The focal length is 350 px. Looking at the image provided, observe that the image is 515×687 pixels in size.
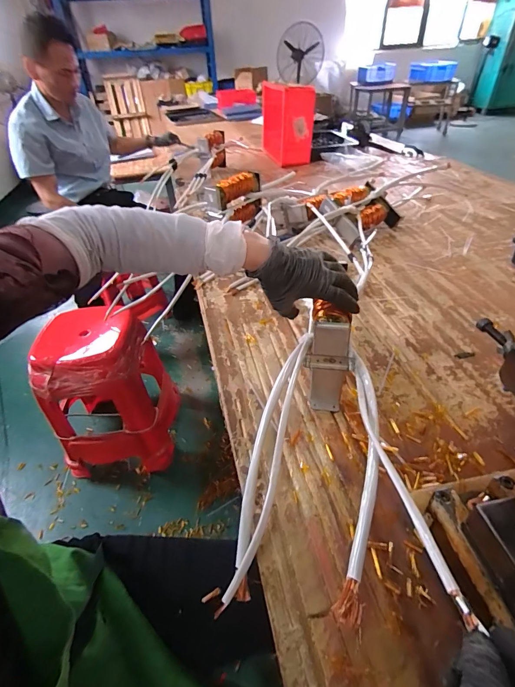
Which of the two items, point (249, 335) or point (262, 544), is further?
point (249, 335)

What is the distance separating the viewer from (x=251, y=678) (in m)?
0.745

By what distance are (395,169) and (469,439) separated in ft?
4.568

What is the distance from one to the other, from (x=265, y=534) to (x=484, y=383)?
42.6 centimetres

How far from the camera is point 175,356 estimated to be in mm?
1718

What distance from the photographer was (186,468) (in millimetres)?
1243

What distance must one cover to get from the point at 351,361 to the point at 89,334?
0.874 meters

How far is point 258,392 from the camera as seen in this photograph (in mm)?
574

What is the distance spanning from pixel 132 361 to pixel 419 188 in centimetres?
109.1

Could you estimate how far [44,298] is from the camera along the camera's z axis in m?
0.338

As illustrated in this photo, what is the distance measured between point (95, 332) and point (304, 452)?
2.771 ft

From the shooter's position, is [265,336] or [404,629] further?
[265,336]

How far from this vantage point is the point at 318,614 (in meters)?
0.348

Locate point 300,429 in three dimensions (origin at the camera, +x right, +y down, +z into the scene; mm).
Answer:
(65, 130, 522)

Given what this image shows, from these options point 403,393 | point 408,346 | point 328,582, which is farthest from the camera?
point 408,346

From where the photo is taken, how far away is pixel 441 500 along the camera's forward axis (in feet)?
1.130

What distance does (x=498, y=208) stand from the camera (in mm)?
1093

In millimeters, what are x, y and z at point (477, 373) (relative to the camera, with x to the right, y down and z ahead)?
(370, 51, 580)

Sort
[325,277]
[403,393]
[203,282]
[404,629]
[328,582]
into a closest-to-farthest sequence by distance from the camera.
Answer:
[404,629] → [328,582] → [325,277] → [403,393] → [203,282]

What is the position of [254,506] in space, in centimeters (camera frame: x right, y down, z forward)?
(-0.4, 20.5, 43.3)

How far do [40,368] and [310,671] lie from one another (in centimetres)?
97.1

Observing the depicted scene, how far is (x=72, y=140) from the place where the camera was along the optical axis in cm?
138.1
